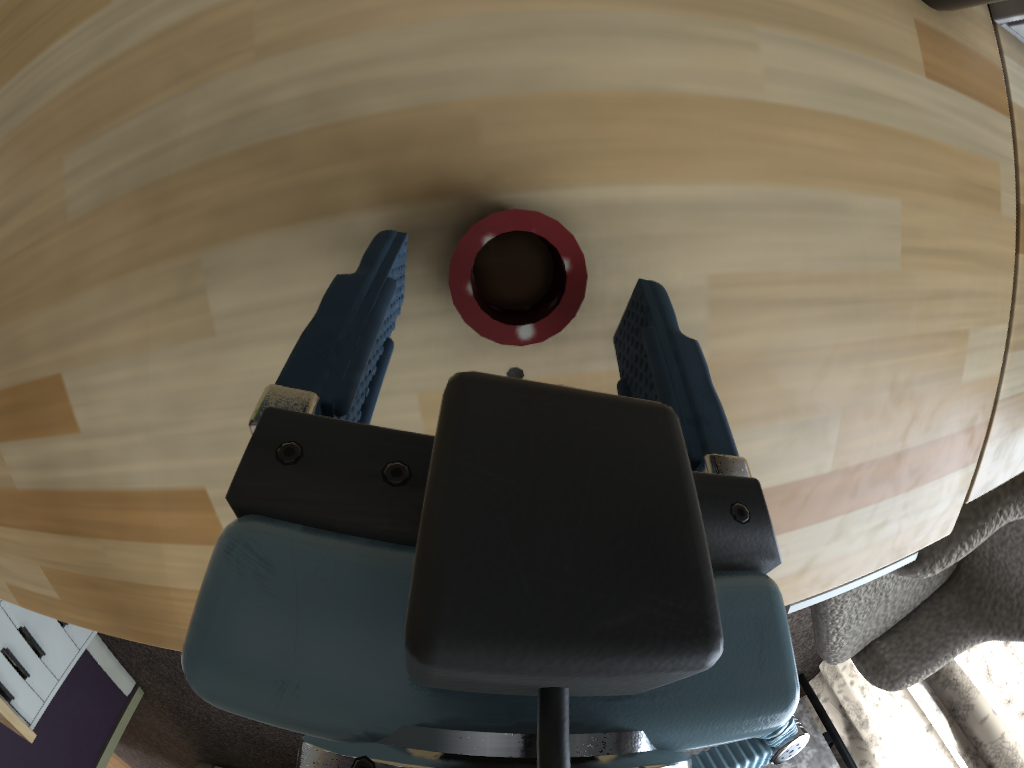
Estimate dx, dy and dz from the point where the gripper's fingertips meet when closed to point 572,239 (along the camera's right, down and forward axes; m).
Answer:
(0.018, -0.014, -0.010)

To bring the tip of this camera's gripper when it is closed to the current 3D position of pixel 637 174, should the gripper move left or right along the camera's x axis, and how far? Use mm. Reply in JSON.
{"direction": "right", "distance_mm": 48}

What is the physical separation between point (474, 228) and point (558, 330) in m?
0.044

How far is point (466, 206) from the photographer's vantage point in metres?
0.167

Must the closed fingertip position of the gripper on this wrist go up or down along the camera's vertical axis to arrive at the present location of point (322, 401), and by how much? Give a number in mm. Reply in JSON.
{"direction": "down", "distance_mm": 37}

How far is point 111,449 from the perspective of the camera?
19.3 cm

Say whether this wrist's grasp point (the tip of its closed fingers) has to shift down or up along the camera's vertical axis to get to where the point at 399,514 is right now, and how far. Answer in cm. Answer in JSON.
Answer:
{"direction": "down", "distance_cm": 5.2}

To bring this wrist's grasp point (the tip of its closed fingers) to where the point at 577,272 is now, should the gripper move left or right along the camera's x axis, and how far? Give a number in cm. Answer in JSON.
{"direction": "right", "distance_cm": 2.0}

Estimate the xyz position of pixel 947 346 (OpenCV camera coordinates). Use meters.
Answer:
(0.275, -0.024, 0.199)

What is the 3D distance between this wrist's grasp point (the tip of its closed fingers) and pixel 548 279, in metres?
0.028

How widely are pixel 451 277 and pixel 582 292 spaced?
0.044m

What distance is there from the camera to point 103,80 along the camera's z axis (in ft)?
0.419

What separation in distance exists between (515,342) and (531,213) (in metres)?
0.043

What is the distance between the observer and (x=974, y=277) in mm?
185

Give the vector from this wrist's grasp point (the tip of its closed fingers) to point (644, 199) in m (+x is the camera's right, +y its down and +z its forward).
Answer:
(0.051, -0.041, 0.014)

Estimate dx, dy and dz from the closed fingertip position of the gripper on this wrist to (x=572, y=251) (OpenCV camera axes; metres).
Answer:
(0.018, -0.010, -0.009)

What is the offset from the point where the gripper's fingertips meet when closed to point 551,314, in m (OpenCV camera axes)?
(0.011, 0.010, -0.002)

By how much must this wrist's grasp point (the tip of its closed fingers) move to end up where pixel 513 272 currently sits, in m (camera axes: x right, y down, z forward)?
(-0.001, -0.011, 0.022)

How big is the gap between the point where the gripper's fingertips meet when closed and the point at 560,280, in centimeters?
1.7

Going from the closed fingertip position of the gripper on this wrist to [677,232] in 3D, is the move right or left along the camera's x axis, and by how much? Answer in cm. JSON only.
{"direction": "right", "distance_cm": 6.6}
